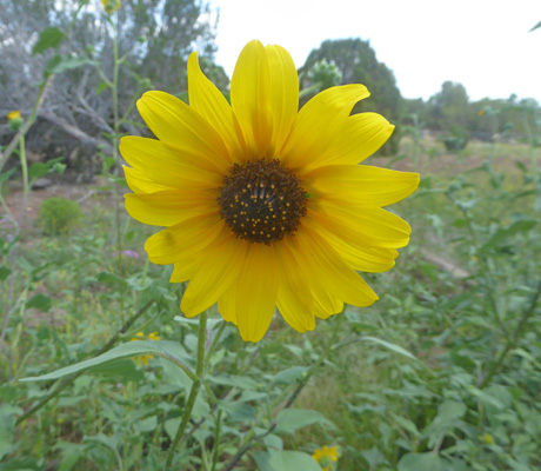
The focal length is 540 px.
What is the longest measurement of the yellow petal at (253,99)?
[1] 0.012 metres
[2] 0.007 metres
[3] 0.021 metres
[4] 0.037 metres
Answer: [4] 0.037 metres
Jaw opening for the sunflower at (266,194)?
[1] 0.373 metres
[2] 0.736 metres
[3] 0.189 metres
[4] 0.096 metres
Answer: [4] 0.096 metres
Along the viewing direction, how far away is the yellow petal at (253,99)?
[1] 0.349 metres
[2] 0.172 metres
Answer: [2] 0.172 metres
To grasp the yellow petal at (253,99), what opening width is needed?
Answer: 0.012 metres
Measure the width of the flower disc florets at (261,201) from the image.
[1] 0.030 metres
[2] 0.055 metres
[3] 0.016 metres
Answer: [1] 0.030 metres
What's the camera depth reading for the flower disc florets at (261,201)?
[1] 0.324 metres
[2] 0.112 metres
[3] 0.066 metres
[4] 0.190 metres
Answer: [4] 0.190 metres
